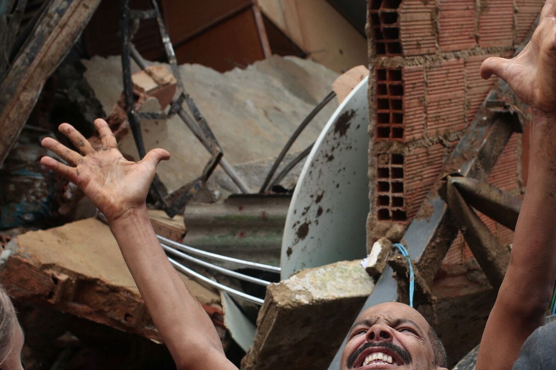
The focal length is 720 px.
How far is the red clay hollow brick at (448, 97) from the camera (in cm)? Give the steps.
Opposite edges: (451, 58), (451, 132)
True size ≈ 33.5 cm
Size in the image = 132 - 58 = 74 px
Depth = focal length × true size / size in the image = 720 × 33.5 / 74 = 325.9 cm
